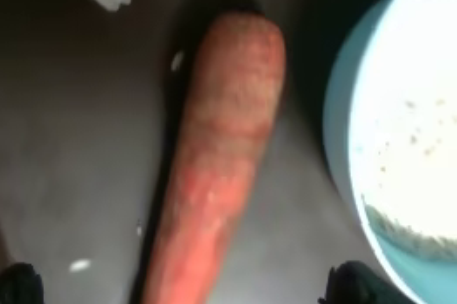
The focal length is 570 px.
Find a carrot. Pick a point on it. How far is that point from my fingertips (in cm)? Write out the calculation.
Where the fingertips would meet: at (176, 293), depth ~ 9.5 cm
Carrot: at (241, 58), depth ~ 15.9 cm
Forward = object depth - fingertip depth = 15.9 - 9.5 = 6.4 cm
Right of the fingertips ~ 1.7 cm
Down from the fingertips ~ -4.3 cm
Straight-line distance = sqrt(forward**2 + right**2 + down**2) = sqrt(6.4**2 + 1.7**2 + (-4.3)**2) = 7.9 cm
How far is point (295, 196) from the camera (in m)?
0.191
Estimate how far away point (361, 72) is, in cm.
14.3
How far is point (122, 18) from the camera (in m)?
0.179
